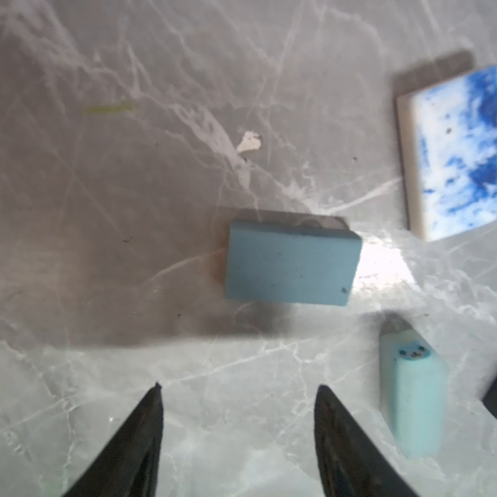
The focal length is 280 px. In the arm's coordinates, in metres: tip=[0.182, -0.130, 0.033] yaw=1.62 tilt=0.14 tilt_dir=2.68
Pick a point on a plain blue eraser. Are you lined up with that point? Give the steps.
Plain blue eraser: at (291, 258)
Going straight down, the gripper lands at: (237, 353)
Gap right in the picture ~ 0.017 m
Gap up in the picture ~ 0.044 m
Picture right, in the arm's axes = (cos(yaw), sin(yaw)) = (cos(1.62), sin(1.62)) = (-0.049, 0.999)
Picture up, in the arm's axes = (-sin(yaw), cos(yaw)) = (-0.999, -0.049)
Move = gap right * picture right + gap up * picture up = 0.017 * (-0.049, 0.999) + 0.044 * (-0.999, -0.049) = (-0.045, 0.015) m
Target = tip + move = (0.182, -0.130) + (-0.045, 0.015) = (0.137, -0.115) m
Length of the move = sqrt((-0.045)**2 + 0.015**2) = 0.047 m
Lined up (within 0.02 m)? 0.047 >= 0.02, so no
